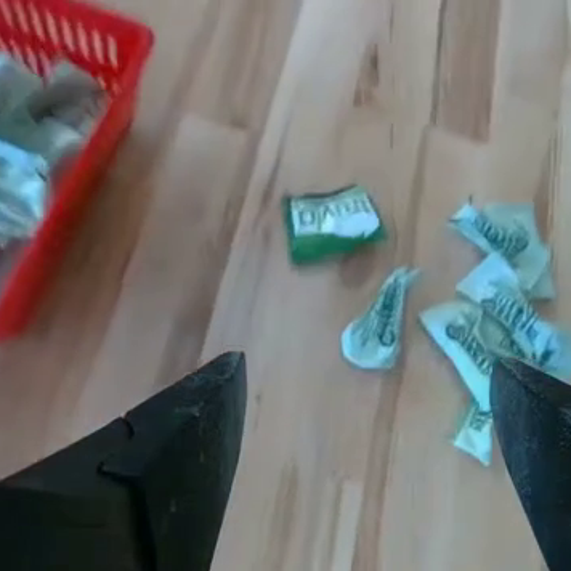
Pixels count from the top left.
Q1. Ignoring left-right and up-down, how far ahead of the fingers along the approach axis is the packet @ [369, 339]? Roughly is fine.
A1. The packet @ [369, 339]: 0.14 meters.

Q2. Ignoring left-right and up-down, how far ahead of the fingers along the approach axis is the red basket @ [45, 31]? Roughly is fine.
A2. The red basket @ [45, 31]: 0.17 meters.

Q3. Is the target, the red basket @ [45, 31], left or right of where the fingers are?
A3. The red basket @ [45, 31]? left.

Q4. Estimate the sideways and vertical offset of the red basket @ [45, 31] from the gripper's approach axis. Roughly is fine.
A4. Shift 0.14 meters to the left and 0.09 meters up.

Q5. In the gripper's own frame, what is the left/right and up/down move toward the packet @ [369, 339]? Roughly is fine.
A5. The in-plane displacement from the gripper axis to the packet @ [369, 339] amounts to 0.01 meters to the right and 0.05 meters down.

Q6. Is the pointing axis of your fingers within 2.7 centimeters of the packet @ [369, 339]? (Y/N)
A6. N

